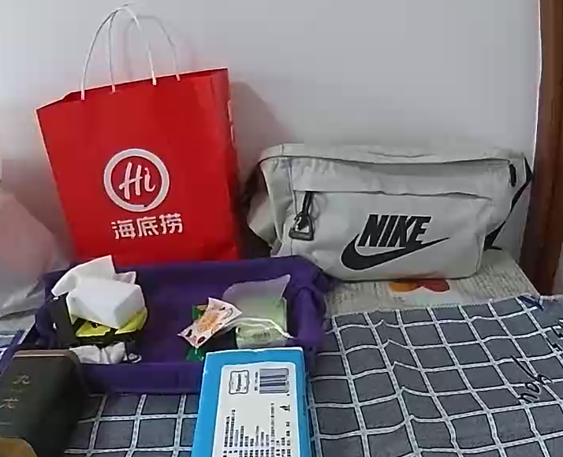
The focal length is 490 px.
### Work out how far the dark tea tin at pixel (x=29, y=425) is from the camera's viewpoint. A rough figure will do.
About 347 mm.

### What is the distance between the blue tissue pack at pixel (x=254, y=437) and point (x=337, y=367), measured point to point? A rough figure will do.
About 170 mm.

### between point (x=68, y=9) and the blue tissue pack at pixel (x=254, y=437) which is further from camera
Point (x=68, y=9).

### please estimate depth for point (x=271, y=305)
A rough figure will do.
About 535 mm.

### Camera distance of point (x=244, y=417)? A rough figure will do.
About 354 mm.

